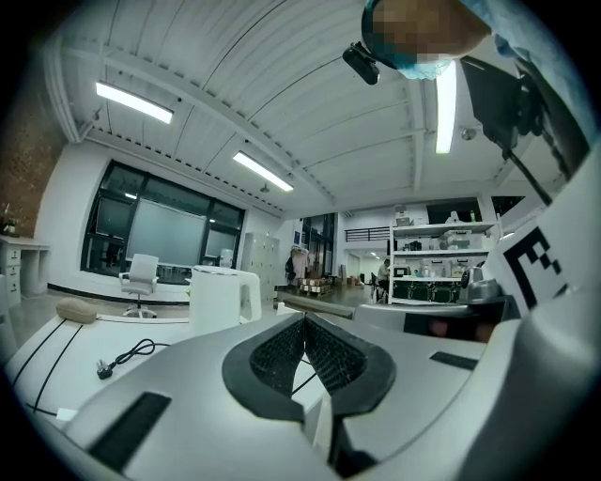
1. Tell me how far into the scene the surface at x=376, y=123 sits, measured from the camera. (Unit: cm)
~135.0 cm
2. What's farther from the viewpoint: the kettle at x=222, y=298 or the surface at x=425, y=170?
the surface at x=425, y=170
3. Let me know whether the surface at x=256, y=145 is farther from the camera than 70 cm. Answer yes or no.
yes
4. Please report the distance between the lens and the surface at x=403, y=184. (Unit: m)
~2.441 m
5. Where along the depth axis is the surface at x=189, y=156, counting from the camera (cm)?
~206.2 cm
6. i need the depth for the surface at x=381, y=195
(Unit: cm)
~280.9 cm
